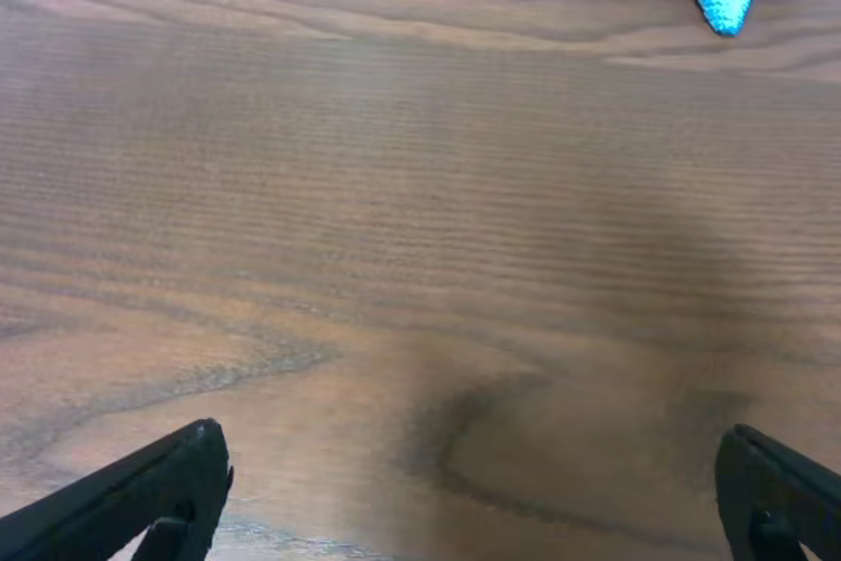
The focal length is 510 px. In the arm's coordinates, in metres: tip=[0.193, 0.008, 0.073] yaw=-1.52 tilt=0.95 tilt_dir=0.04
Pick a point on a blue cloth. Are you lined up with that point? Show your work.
Blue cloth: pixel (728, 25)
Where the gripper would land if it went straight down: (461, 509)
Gap right in the image ≈ 0.147 m
Gap up in the image ≈ 0.248 m
Image right, in the arm's axes = (cos(yaw), sin(yaw)) = (cos(-1.52), sin(-1.52)) = (0.051, -0.999)
Image up, in the arm's axes = (-sin(yaw), cos(yaw)) = (0.999, 0.051)
Move = gap right * image right + gap up * image up = 0.147 * (0.051, -0.999) + 0.248 * (0.999, 0.051) = (0.255, -0.134) m
Target = tip + move = (0.193, 0.008) + (0.255, -0.134) = (0.448, -0.126) m
Distance to move = sqrt(0.255^2 + (-0.134)^2) = 0.288 m
Lined up (within 0.02 m)? 0.288 >= 0.02, so no
